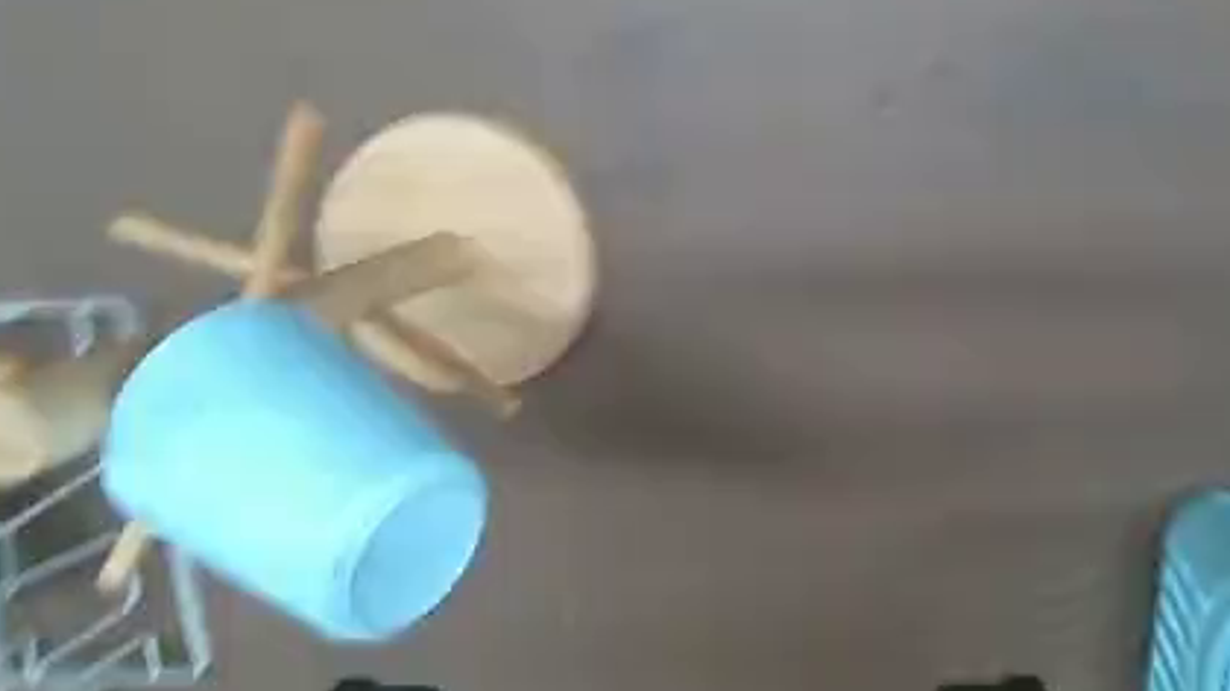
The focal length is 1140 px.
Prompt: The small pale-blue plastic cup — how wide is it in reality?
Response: 6.8 centimeters.

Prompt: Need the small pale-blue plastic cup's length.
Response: 10.5 centimeters.

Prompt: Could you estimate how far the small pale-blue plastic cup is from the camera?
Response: 29.8 centimeters.

